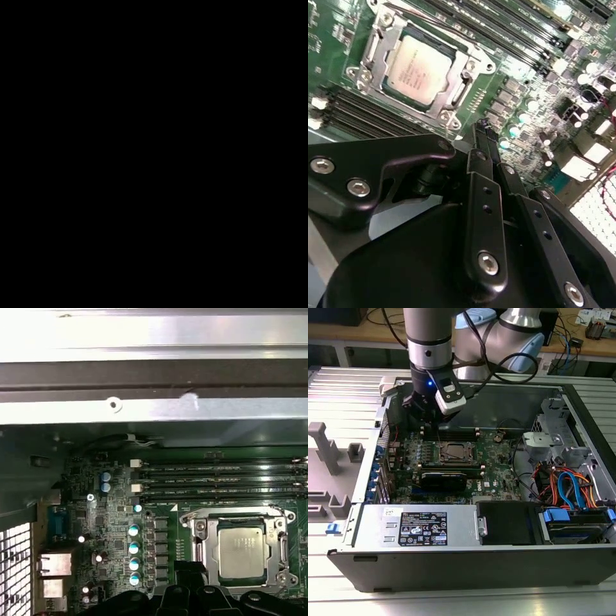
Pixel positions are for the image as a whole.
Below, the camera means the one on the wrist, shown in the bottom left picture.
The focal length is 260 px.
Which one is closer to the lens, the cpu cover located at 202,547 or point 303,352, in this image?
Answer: point 303,352
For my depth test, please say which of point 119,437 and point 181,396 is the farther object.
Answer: point 119,437
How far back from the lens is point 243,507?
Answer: roughly 21.9 centimeters
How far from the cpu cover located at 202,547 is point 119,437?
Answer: roughly 11.8 centimeters
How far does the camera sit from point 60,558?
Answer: roughly 19.4 centimeters
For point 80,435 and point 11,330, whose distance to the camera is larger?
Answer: point 80,435
